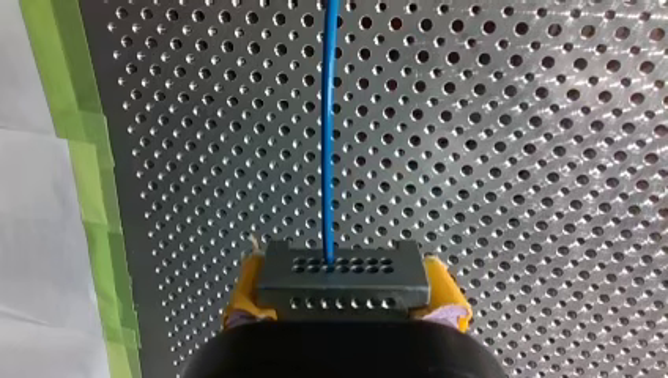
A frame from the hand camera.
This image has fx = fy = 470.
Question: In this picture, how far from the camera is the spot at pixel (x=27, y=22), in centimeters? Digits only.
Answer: 36.6

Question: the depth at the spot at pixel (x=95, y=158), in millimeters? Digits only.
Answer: 413

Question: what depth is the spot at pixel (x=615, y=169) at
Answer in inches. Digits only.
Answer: 13.1

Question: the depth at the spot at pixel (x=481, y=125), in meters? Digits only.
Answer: 0.337

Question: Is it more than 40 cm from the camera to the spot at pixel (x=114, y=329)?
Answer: Yep

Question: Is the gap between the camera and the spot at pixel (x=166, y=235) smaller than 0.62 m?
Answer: Yep

